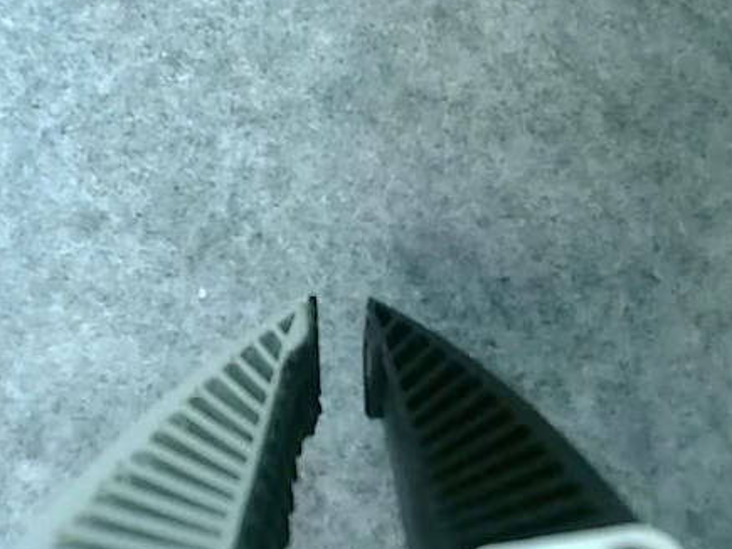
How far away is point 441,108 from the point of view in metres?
0.15

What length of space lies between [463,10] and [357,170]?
0.04 metres

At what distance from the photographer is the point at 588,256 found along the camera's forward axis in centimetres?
16.0

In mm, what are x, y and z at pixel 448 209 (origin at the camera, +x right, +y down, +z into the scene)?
(17, -13, 157)

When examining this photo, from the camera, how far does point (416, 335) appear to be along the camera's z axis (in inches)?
4.99

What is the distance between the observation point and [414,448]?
103 mm

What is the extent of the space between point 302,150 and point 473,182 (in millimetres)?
36

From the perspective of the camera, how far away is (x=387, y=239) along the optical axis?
0.16 m

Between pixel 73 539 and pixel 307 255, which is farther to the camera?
pixel 307 255

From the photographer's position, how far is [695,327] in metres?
0.16

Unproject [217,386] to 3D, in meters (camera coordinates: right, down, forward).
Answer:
(-0.021, 0.015, 0.108)

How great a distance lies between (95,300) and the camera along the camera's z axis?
0.16 metres

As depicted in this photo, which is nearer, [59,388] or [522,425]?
[522,425]

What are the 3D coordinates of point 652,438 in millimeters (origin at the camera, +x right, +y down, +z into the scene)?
(61, 35, 165)

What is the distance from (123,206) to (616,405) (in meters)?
0.11

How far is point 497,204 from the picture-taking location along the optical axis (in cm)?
15.8

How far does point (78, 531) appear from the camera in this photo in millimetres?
85

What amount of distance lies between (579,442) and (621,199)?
5.2cm

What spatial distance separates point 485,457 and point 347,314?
0.209 ft

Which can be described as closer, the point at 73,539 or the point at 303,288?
the point at 73,539

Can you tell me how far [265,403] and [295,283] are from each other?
0.174 ft
